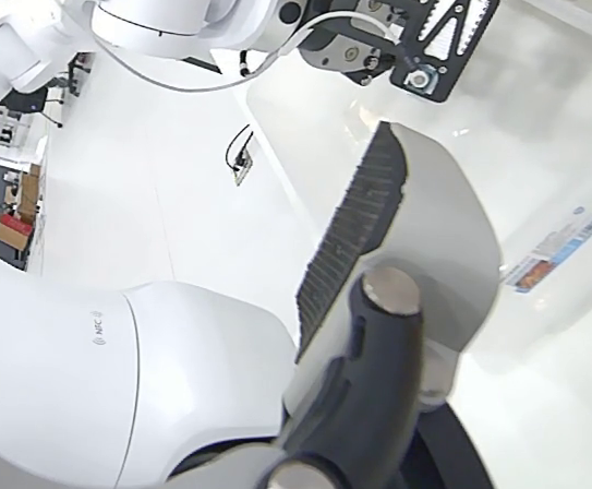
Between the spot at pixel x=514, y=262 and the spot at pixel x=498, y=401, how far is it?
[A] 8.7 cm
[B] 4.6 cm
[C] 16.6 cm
A

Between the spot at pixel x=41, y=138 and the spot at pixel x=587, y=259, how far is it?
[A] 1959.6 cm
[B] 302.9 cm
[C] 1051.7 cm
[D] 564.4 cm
D

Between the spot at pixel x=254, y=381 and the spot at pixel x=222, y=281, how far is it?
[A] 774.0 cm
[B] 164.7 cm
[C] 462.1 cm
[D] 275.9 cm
B

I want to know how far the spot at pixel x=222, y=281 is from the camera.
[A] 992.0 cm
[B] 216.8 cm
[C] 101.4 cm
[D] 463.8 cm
B

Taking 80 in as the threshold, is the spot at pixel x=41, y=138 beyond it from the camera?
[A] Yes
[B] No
A

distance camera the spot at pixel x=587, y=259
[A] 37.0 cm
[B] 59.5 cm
A

